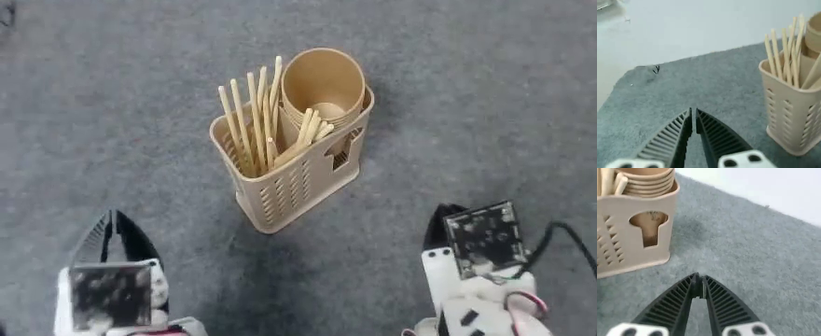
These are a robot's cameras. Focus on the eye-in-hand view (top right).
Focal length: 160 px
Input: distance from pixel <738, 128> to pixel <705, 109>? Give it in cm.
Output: Looks like 8.1 cm.
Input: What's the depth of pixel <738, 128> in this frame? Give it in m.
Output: Approximately 0.295 m.
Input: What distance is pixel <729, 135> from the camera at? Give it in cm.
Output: I'd say 9.3 cm.
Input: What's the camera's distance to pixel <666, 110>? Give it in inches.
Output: Approximately 14.4 in.
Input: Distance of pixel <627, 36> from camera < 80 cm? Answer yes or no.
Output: yes
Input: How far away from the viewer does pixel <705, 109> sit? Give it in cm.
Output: The depth is 34.2 cm.
